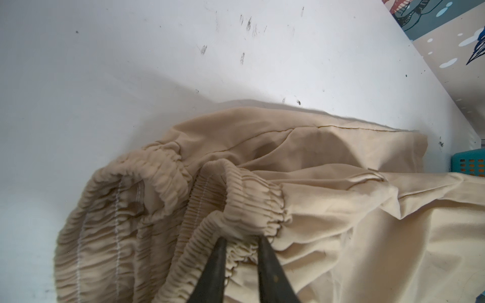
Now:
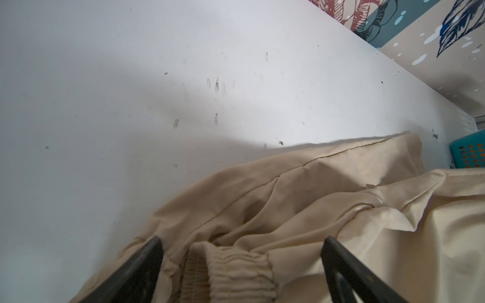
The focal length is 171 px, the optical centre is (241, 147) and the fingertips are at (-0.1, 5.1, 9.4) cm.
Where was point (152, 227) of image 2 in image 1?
[172, 136]
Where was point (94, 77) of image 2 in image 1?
out of view
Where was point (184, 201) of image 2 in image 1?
[201, 126]
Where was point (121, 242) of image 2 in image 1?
[142, 143]
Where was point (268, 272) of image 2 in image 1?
[280, 199]
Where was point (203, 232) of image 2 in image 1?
[218, 155]
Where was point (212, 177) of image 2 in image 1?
[231, 111]
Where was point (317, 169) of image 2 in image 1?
[328, 136]
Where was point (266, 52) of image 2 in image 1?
[302, 7]
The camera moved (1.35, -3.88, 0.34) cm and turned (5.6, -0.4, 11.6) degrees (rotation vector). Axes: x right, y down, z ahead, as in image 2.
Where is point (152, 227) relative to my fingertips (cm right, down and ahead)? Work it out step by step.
Same point in image 1: (172, 136)
Lens distortion: small, but non-square pixels can throw off triangulation
Depth by eye ≈ 12.7 cm
Right of the camera ≈ -6.6 cm
Down from the camera ≈ 5.6 cm
From the fingertips = (right, down, depth) − fingertips = (-6.6, 5.6, 12.7) − (-0.1, 5.1, 9.4) = (-6.5, 0.5, 3.3) cm
Between the fingers? no
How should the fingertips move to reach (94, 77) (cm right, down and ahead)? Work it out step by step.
Same point in image 1: out of view, so can't triangulate
Depth by eye ≈ 14.2 cm
Right of the camera ≈ -12.2 cm
Down from the camera ≈ -5.5 cm
From the fingertips = (right, down, depth) − fingertips = (-12.2, -5.5, 14.2) − (-0.1, 5.1, 9.4) = (-12.1, -10.6, 4.8) cm
Between the fingers? no
